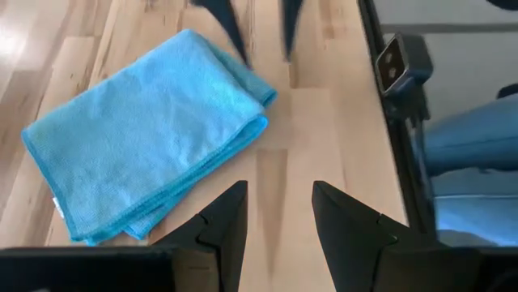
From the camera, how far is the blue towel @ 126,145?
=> 239 mm from the camera.
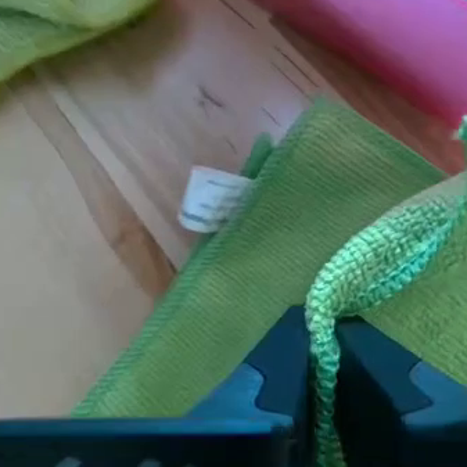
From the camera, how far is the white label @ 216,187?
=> 163 mm from the camera.
